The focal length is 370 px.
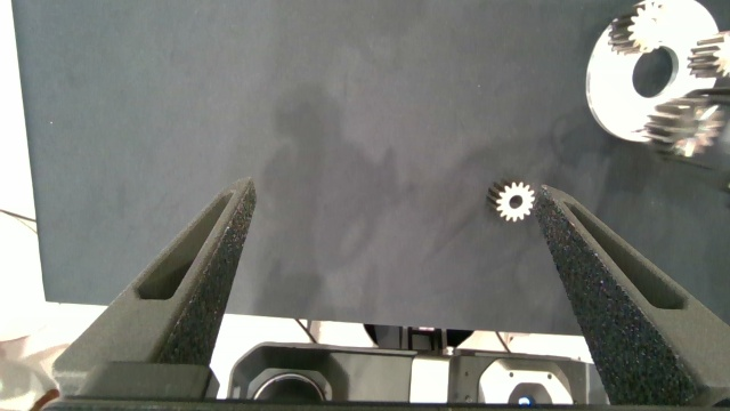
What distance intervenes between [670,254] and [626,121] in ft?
0.60

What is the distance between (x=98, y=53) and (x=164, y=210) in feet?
0.49

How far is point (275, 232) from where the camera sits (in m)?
0.39

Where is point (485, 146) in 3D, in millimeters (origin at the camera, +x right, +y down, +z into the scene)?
(125, -61, 385)

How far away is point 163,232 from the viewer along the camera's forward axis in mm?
374

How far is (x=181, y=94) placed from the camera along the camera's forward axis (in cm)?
34.0

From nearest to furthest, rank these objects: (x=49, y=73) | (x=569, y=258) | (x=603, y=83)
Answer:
(x=569, y=258) < (x=49, y=73) < (x=603, y=83)

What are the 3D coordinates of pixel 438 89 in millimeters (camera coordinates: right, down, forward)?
(72, -114, 364)

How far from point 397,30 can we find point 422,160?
12.6 cm

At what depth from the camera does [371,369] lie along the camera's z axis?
1.593ft

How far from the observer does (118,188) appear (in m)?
0.36

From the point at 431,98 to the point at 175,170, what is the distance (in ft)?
0.85

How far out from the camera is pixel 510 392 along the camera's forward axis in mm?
521

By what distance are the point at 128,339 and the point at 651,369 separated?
3.95 inches

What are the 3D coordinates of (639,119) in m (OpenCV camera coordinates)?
(0.289, -0.091, 0.386)

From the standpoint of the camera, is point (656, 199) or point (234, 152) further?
point (656, 199)

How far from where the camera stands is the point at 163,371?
0.06m

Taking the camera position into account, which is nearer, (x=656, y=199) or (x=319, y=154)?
(x=319, y=154)

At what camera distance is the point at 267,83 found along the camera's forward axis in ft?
1.14

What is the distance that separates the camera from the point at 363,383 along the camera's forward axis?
0.48 meters

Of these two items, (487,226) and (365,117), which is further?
(487,226)

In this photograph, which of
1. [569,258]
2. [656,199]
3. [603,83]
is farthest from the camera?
[656,199]

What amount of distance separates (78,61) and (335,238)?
28.5 cm
